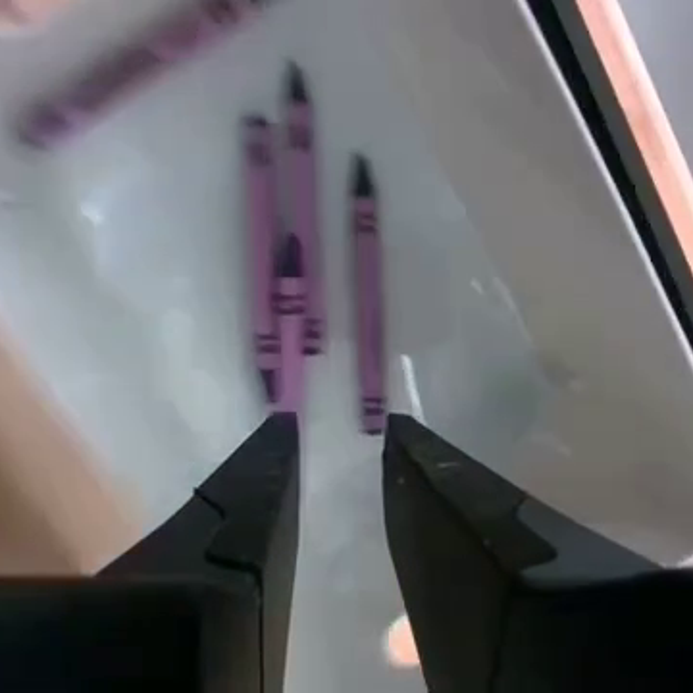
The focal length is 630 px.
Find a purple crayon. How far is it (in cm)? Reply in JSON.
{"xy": [366, 241], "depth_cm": 20.7}
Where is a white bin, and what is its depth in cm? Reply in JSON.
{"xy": [89, 233], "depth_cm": 20.3}
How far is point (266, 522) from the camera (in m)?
0.067
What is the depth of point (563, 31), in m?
0.193
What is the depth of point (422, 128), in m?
0.199
